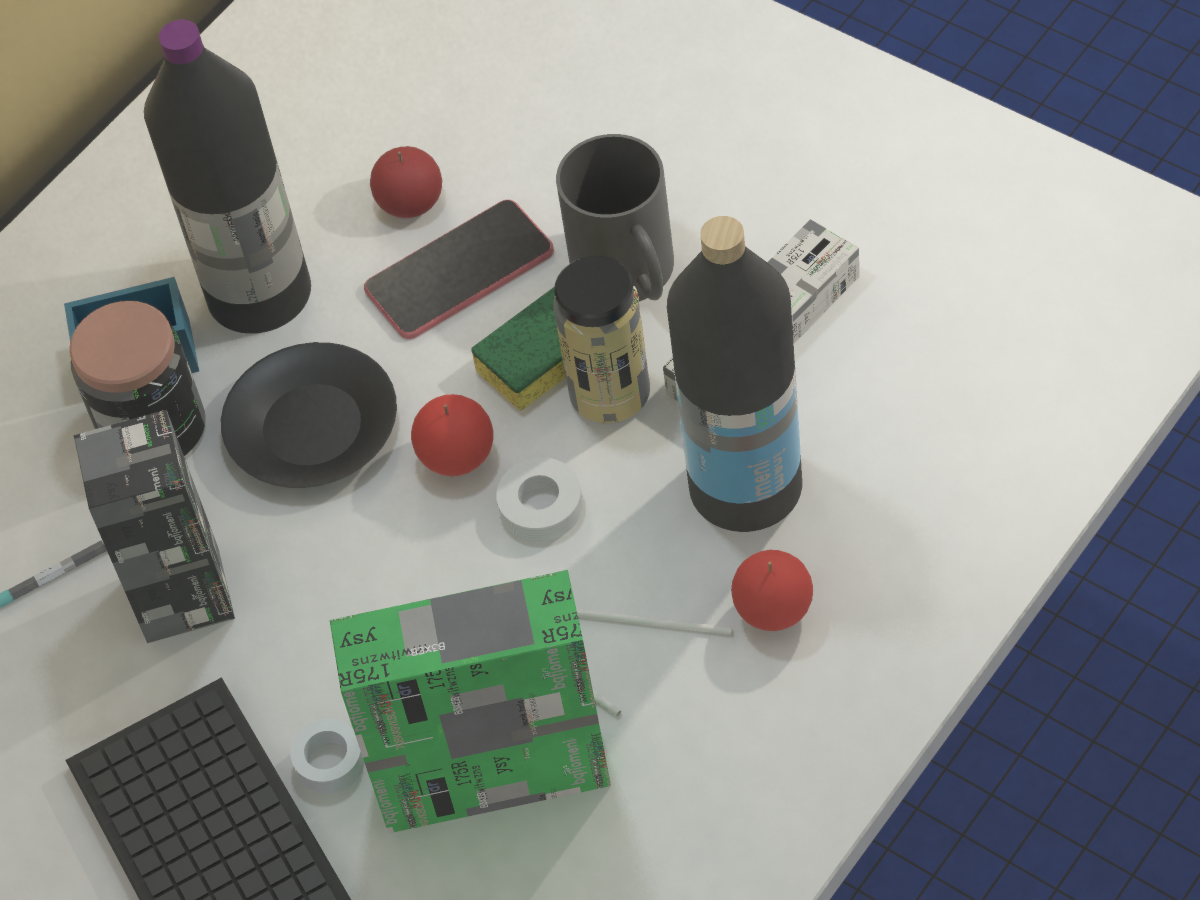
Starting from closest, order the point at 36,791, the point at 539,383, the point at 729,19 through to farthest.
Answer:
1. the point at 36,791
2. the point at 539,383
3. the point at 729,19

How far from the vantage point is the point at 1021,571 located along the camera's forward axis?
85.48 inches

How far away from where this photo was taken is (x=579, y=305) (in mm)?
2174

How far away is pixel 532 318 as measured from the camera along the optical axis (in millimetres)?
2311

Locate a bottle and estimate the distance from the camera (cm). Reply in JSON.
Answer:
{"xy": [736, 382], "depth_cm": 205.3}

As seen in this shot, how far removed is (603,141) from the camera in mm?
2307

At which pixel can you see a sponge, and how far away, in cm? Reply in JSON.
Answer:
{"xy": [523, 354], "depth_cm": 229.2}

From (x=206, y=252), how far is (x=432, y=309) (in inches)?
7.55

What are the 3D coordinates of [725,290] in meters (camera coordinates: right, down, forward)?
(0.087, -0.110, 2.001)

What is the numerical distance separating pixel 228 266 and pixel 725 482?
444 millimetres

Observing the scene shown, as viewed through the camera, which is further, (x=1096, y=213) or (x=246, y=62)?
(x=246, y=62)

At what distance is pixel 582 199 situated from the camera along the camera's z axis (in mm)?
2349

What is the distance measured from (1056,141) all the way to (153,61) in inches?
31.40

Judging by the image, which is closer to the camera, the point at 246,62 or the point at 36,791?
the point at 36,791

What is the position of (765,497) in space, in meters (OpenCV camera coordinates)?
(0.125, 0.036, 2.180)

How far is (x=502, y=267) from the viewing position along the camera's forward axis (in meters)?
2.371

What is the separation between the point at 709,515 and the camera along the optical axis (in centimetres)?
221.4

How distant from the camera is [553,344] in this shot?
2294 mm

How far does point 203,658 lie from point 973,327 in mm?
659
